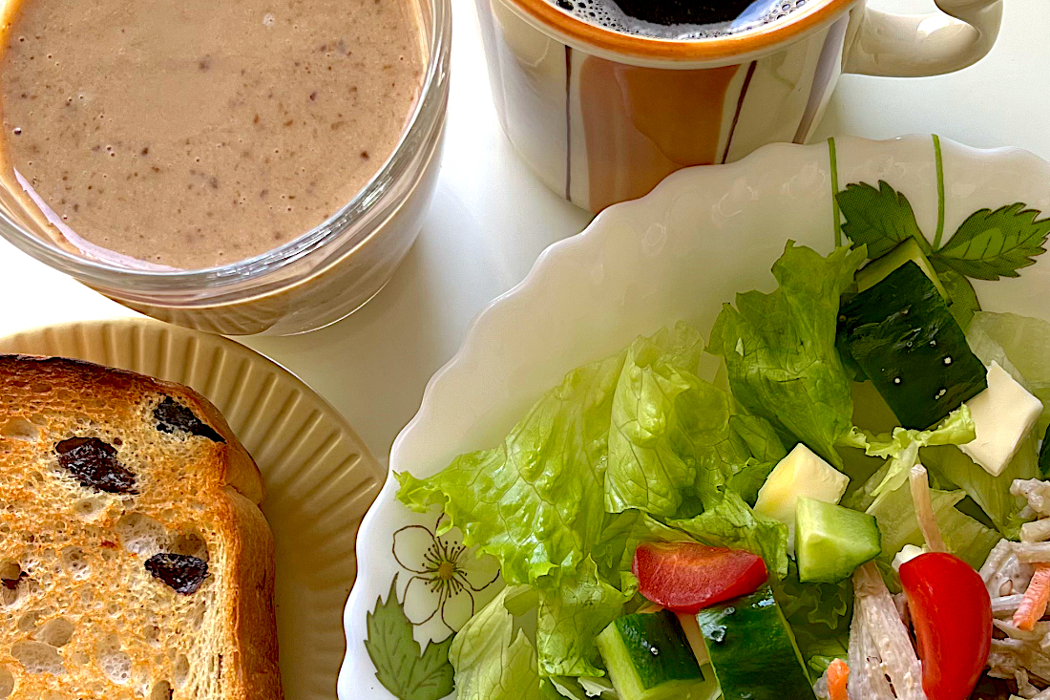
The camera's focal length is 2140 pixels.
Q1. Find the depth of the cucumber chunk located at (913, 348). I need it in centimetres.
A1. Close to 37.8 cm.

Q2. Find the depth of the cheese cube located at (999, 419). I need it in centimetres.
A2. Close to 37.8 cm.

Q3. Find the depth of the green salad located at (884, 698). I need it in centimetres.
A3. Close to 36.7 cm.

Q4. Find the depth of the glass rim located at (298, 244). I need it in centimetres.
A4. Close to 36.9 cm.

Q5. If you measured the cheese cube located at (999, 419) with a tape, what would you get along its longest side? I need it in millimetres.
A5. Approximately 17 mm.

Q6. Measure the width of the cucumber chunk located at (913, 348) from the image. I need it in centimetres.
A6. About 1.9 cm, judging by the image.

